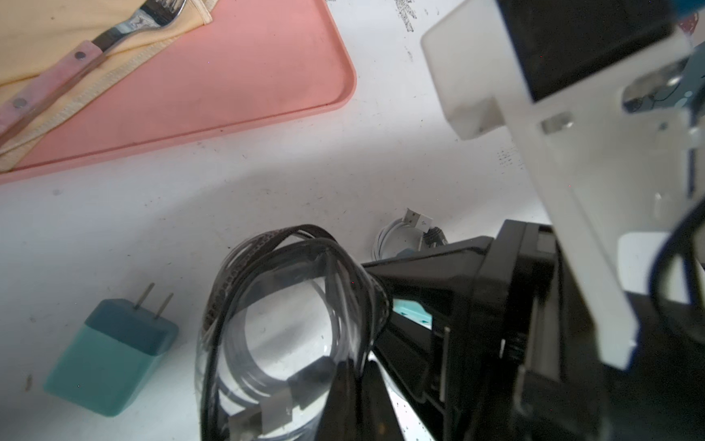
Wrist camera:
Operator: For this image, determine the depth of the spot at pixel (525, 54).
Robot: About 6.1 centimeters.
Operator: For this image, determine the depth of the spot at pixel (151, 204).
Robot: About 19.5 centimeters.
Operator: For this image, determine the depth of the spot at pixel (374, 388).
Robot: About 8.0 centimeters.
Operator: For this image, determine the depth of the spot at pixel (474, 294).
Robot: About 8.3 centimeters.
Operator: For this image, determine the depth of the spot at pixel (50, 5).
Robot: About 19.5 centimeters.
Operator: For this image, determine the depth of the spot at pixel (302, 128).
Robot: About 24.4 centimeters.
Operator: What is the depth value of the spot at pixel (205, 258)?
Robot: About 19.7 centimeters.
